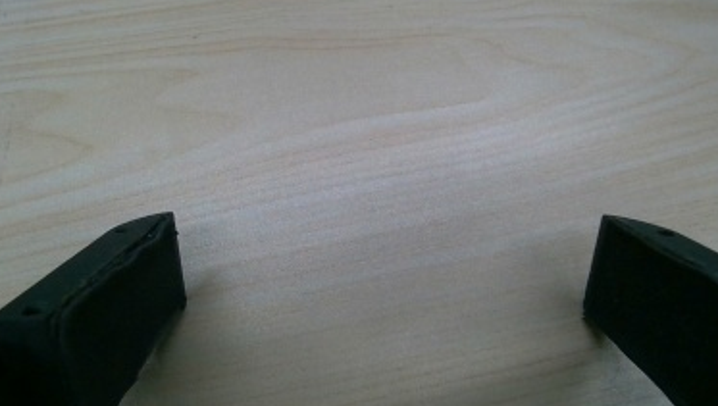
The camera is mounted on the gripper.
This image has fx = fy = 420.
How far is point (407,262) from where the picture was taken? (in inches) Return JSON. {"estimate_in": 4.0}
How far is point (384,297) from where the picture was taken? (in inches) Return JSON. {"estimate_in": 3.8}
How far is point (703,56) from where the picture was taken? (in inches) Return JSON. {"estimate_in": 5.3}
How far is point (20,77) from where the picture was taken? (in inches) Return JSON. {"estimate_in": 5.0}
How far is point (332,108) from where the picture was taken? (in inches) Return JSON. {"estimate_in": 4.8}
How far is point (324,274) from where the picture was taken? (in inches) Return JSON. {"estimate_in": 3.9}
